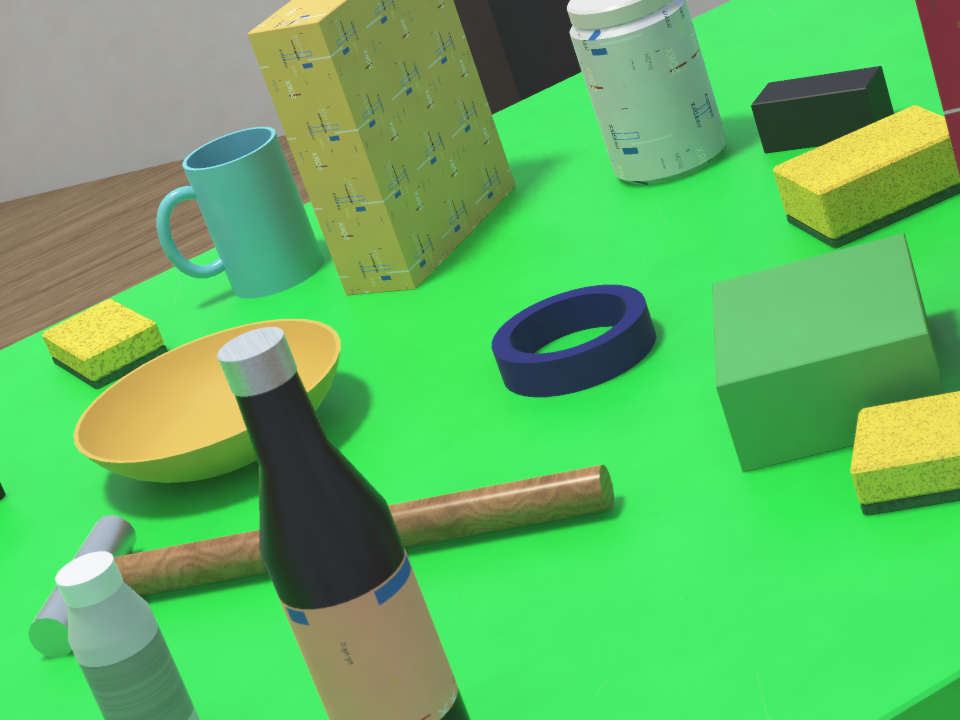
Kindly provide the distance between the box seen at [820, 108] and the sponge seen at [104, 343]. 53 centimetres
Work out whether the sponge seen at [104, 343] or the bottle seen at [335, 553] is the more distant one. The sponge
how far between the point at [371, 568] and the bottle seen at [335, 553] 2 centimetres
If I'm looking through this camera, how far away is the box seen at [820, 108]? 161 centimetres
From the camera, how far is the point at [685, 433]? 130 centimetres
